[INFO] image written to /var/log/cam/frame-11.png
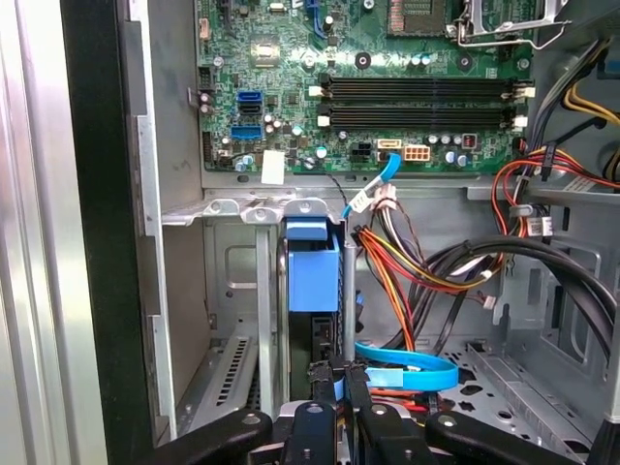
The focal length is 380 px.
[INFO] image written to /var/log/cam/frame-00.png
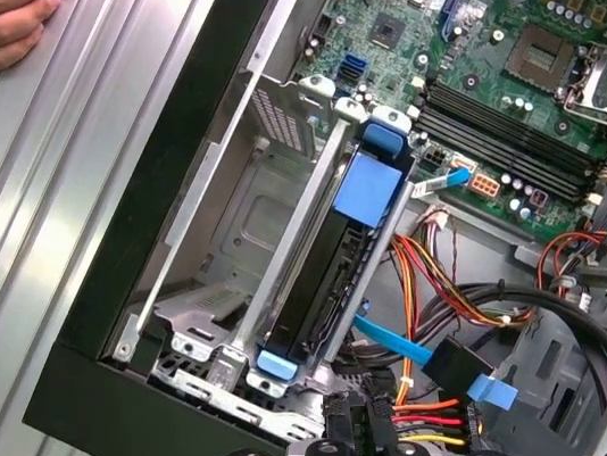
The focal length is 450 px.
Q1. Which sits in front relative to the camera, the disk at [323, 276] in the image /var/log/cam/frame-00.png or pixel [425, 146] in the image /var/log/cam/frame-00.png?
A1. disk at [323, 276] in the image /var/log/cam/frame-00.png

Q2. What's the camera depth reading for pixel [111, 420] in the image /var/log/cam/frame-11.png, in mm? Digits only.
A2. 155

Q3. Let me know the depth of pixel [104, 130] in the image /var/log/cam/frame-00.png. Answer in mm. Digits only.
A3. 365

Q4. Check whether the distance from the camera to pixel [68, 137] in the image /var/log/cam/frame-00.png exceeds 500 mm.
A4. no

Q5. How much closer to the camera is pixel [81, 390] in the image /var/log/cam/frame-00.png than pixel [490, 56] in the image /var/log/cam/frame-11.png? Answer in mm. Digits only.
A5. 107

